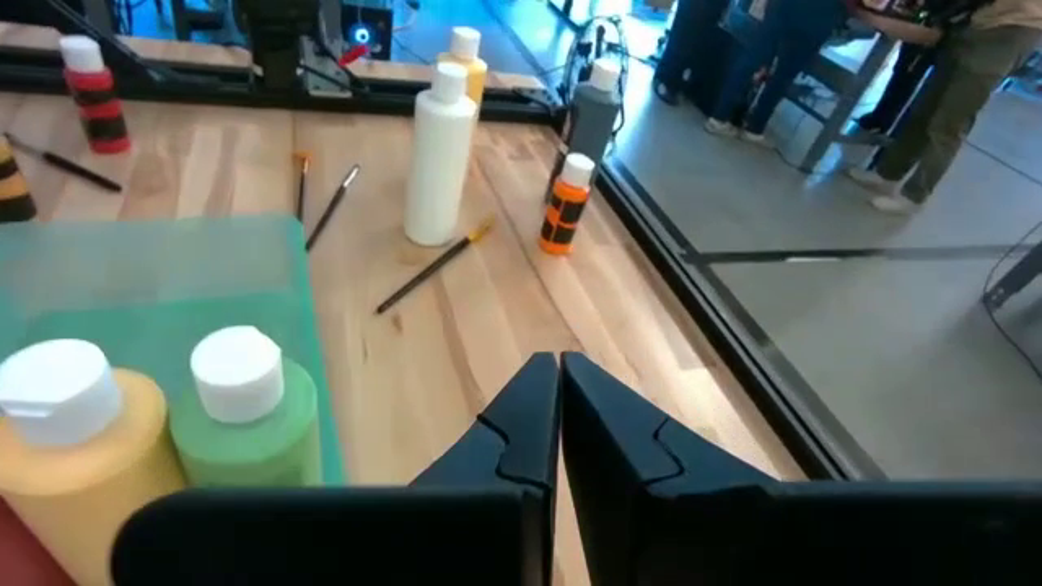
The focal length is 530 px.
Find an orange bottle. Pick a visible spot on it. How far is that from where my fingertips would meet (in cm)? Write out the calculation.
Where the fingertips would meet: at (569, 379), depth: about 10.9 cm
Orange bottle: at (570, 196), depth: about 49.7 cm
Ahead = object depth - fingertip depth = 49.7 - 10.9 = 38.8 cm
Right of the fingertips: about 3.8 cm
Down from the fingertips: about -10.5 cm
Distance = sqrt(ahead^2 + right^2 + down^2) = sqrt(38.8^2 + 3.8^2 + (-10.5)^2) = 40.4 cm
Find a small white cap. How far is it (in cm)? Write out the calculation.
Position in the image: (236, 357)
Opposite edges: (236, 326), (236, 422)
Size in pixels = 422 - 326 = 96 px
Real size: about 3.3 cm
Distance from the camera = focal length * real size / size in pixels = 530 * 3.3 / 96 = 18.2 cm
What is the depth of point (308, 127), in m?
0.623
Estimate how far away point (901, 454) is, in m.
1.624
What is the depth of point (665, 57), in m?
3.554
